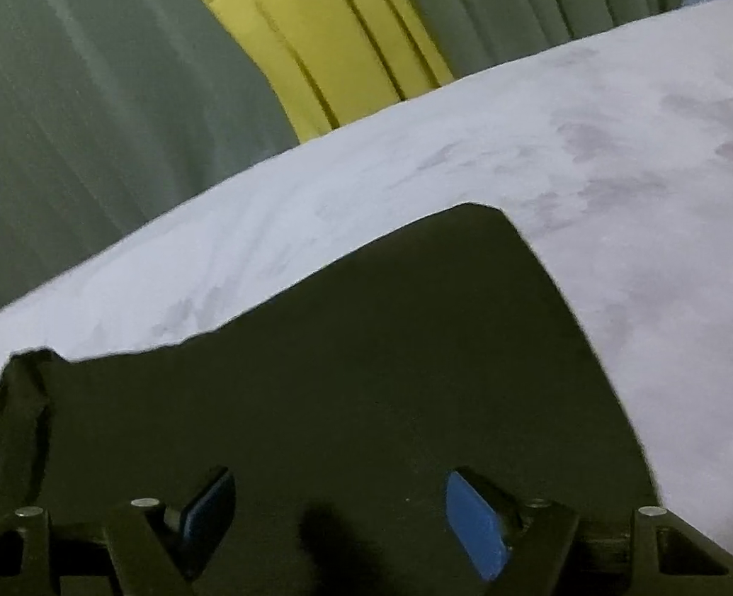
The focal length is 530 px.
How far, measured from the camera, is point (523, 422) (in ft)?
0.55

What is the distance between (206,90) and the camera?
3.723 ft

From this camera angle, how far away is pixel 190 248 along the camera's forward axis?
47.5 centimetres

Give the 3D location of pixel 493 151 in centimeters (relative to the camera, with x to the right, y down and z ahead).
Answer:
(8.8, -10.3, 35.3)

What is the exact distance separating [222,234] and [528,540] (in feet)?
1.39

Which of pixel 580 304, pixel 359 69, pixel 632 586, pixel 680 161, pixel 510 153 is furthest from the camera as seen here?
pixel 359 69

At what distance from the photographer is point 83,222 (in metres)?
1.41

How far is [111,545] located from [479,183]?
30.5 cm

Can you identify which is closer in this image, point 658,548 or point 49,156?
point 658,548

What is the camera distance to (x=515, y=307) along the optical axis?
0.20m

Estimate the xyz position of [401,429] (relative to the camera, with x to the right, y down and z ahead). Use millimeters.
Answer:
(13, 47, 187)

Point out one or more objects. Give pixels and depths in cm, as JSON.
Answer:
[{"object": "black pants", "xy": [348, 369], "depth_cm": 21.5}, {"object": "lilac bed cover", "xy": [722, 213], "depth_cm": 21.8}]

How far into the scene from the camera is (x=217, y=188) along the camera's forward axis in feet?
1.89

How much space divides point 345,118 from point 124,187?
0.64 metres

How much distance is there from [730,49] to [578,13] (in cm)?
91.0

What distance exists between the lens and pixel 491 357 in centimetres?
19.2

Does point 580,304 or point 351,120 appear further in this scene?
point 351,120

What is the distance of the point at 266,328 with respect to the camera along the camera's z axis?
25.5cm
